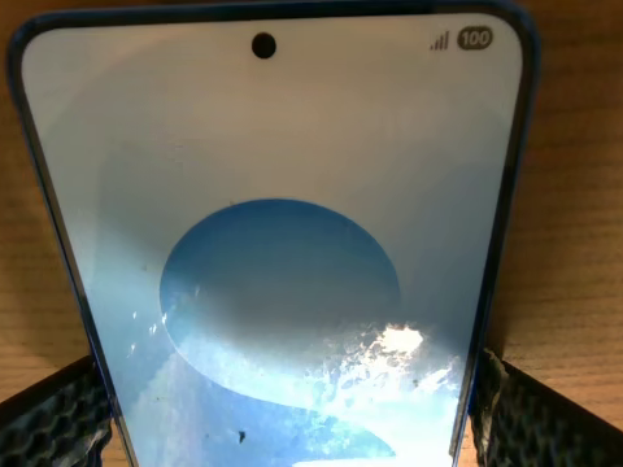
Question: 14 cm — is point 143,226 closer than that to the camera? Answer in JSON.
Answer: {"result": true}

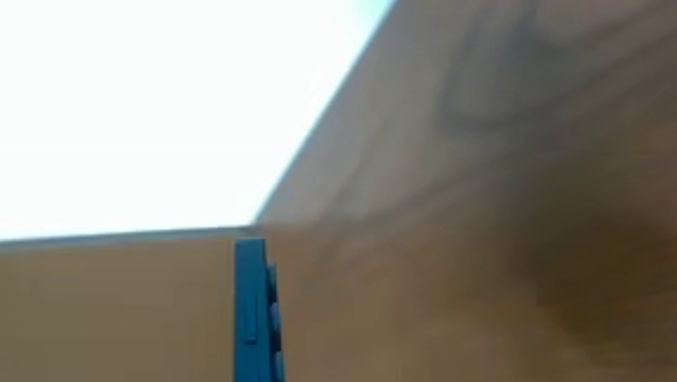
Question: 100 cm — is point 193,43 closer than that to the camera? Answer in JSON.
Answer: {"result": true}

